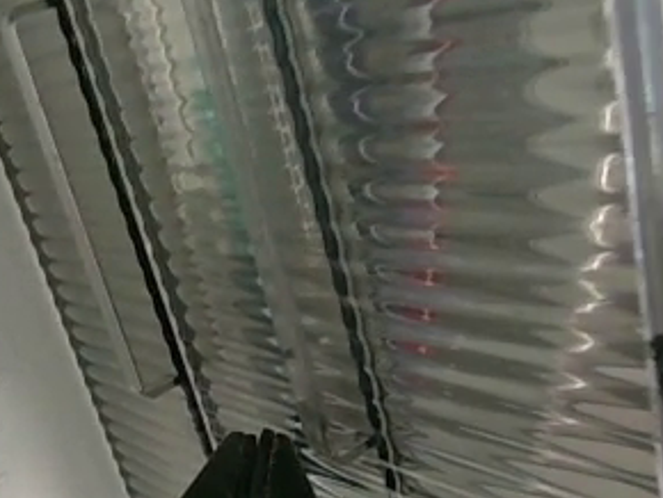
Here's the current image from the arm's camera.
Q1. Is the ribbed drawer fronts @ (316, 135) out past 9 in from the camera?
A1. nope

Q2. How far from the camera would you say the spot at pixel (606, 51) is?
A2. 3.4 in

Q3. In this photo, does the spot at pixel (277, 343) lie less than 10 in from the point the shot was taken from?
A3. yep

